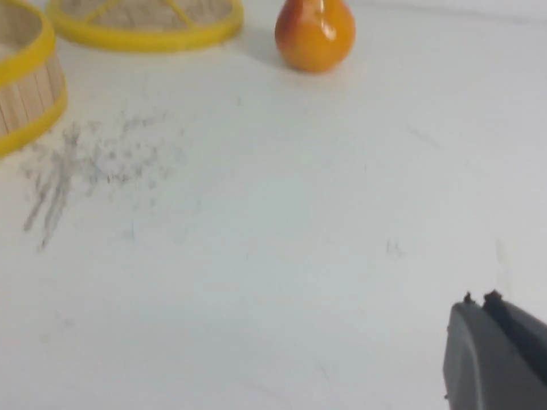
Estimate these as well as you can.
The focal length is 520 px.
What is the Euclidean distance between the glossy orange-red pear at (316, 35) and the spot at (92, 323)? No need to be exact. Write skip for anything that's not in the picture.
34 centimeters
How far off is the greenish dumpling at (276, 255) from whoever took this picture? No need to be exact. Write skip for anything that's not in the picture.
skip
